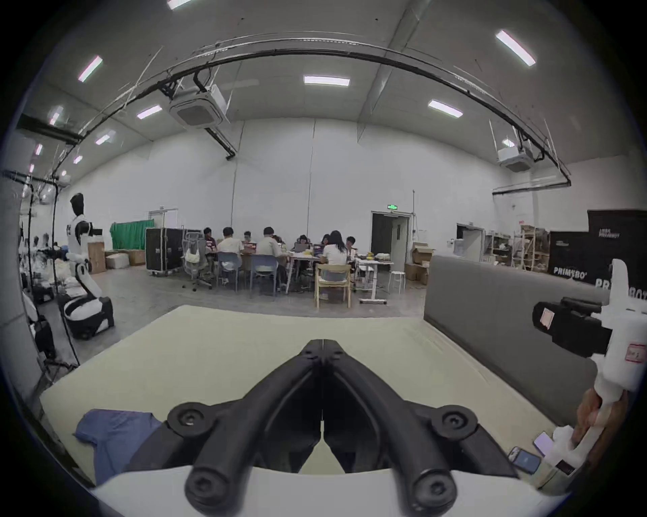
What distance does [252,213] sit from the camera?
237.05 inches

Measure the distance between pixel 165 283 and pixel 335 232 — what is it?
4.036 m

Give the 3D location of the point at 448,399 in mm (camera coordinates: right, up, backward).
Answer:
(489, -548, -512)

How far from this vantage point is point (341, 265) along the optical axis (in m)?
2.964

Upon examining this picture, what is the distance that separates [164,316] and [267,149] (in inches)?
254.26

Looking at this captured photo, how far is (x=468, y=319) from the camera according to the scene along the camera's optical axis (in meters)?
0.862

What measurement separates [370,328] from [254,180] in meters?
6.247

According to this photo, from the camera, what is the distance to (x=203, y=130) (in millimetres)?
5521

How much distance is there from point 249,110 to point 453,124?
7331 mm

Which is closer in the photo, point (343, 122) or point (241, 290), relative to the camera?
point (241, 290)

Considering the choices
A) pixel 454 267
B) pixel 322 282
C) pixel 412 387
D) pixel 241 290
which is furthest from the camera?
pixel 241 290

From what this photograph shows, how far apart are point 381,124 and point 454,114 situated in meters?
2.752

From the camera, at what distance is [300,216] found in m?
6.137

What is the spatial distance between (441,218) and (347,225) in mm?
3873

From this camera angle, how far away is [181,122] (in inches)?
94.51

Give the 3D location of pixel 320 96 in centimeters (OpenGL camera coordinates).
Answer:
(-10.3, 509.7, -456.5)

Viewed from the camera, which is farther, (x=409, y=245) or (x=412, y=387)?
(x=409, y=245)

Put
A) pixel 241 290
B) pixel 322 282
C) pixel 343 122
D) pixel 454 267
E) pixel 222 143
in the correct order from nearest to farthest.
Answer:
1. pixel 454 267
2. pixel 322 282
3. pixel 241 290
4. pixel 222 143
5. pixel 343 122

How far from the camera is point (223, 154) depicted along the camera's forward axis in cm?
572.1

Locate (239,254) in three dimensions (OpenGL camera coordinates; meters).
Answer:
(-1.602, 0.086, -3.428)

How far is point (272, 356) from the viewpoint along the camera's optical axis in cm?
84.3

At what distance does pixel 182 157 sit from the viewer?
555.6cm

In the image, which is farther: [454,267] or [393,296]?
[393,296]
